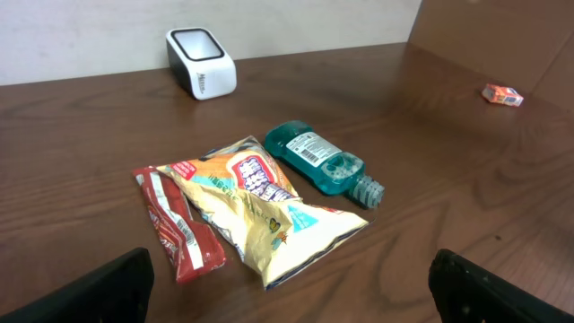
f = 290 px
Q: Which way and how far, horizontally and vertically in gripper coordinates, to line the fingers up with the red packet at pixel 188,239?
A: 90 millimetres left, 106 millimetres down.
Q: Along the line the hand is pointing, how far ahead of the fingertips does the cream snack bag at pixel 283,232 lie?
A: 123 millimetres.
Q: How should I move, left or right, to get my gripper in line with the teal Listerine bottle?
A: Right.
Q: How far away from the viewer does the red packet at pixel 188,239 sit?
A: 263 millimetres.
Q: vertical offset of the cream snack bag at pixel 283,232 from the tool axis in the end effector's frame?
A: 89 millimetres down.
